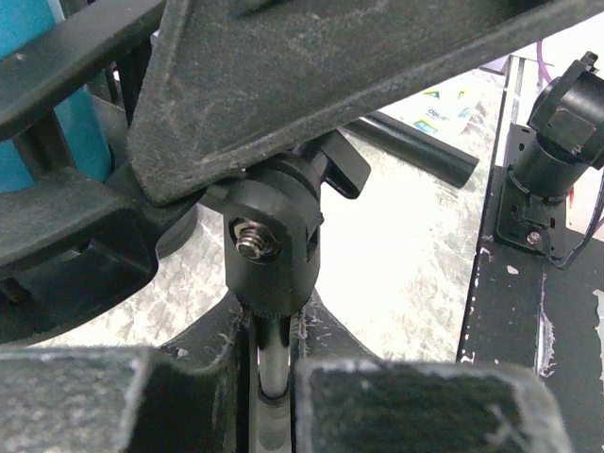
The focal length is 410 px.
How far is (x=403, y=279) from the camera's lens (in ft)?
1.277

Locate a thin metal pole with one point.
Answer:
(273,363)

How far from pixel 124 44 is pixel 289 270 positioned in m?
0.053

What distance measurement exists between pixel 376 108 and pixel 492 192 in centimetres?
44.9

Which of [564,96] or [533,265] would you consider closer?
[564,96]

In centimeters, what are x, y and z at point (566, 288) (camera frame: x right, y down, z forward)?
(25.5, 6.0, 39.1)

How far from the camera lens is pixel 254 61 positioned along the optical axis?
0.068 metres

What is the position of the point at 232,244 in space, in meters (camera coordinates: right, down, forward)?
(-0.014, 0.004, 0.083)

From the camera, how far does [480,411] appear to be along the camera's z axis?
1.27 inches

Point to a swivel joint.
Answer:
(271, 245)

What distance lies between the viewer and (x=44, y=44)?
69 mm

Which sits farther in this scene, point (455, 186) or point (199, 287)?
point (455, 186)

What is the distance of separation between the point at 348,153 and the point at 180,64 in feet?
0.142

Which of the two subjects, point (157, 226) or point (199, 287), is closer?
point (157, 226)

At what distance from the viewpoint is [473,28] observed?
64mm

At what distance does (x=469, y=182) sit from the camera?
0.474 meters

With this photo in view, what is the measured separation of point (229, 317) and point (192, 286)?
28.6 centimetres

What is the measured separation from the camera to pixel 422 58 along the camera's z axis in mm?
66

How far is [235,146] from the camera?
72 mm
